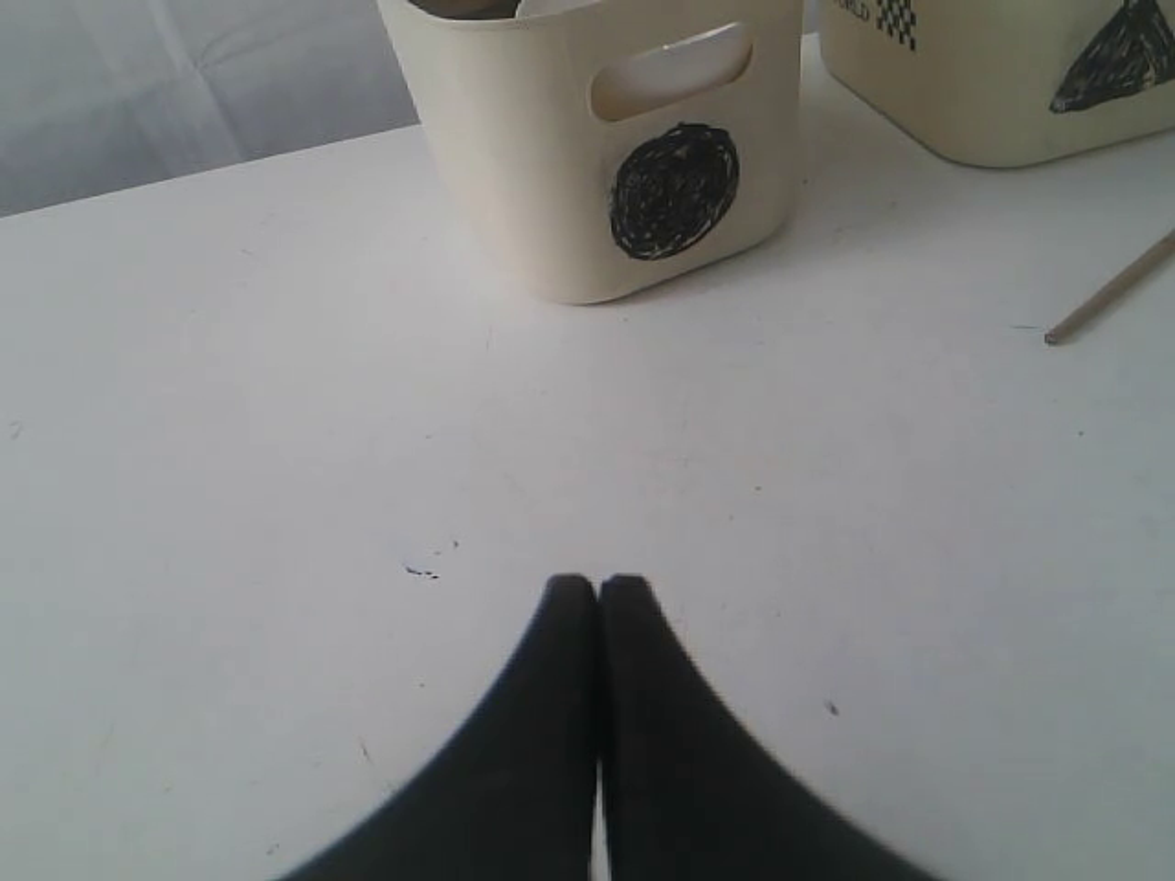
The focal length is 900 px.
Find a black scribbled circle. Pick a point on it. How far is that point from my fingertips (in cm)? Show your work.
Where the fingertips would meet: pixel (596, 640), depth ≈ 12.0 cm
Black scribbled circle: pixel (674, 188), depth ≈ 43.0 cm
Forward = object depth − fingertip depth = 43.0 − 12.0 = 31.0 cm
Right of the fingertips ≈ 4.1 cm
Down from the fingertips ≈ -13.3 cm
Total distance = √(forward² + right² + down²) = √(31.0² + 4.1² + (-13.3)²) = 34.0 cm
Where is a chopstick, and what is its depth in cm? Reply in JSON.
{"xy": [1091, 311], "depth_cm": 39.8}
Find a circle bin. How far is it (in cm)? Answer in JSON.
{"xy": [601, 188], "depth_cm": 41.5}
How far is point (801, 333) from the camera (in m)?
0.422
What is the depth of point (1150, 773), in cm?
24.0
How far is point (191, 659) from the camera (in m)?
0.328
